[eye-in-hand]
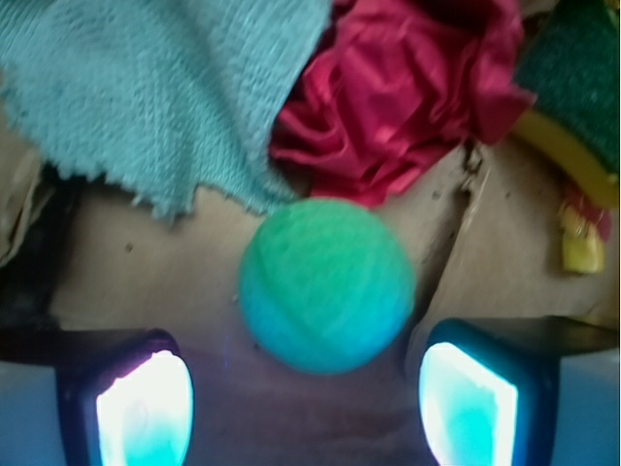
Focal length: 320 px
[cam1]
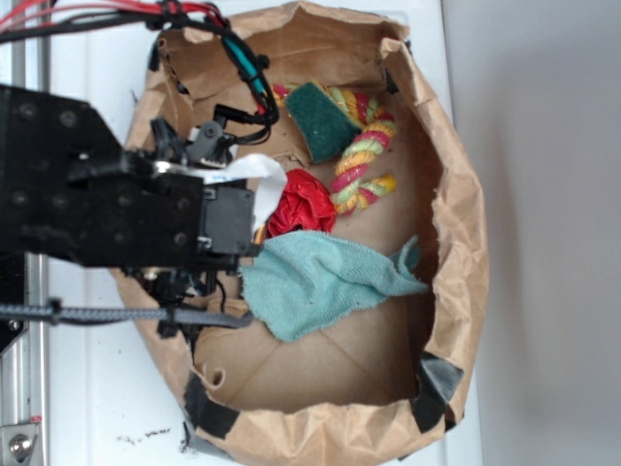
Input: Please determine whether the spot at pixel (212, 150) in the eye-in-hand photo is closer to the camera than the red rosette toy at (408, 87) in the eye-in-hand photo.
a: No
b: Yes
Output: a
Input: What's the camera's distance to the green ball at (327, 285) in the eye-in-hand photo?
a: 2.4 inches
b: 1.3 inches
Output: a
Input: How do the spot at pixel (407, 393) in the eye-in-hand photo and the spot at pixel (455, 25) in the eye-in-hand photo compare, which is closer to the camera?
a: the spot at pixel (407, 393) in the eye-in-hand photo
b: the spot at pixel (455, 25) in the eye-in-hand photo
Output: b
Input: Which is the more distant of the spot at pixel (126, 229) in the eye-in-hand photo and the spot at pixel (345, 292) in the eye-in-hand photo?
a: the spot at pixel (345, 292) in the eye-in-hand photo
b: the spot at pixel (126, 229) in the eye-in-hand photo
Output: b
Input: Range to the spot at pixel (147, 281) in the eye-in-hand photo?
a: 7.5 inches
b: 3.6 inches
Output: b
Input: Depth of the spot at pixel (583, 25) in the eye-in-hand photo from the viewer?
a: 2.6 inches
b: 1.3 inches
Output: a
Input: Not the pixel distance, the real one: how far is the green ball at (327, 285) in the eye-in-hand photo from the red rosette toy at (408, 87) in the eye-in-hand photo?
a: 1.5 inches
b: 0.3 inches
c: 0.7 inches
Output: a
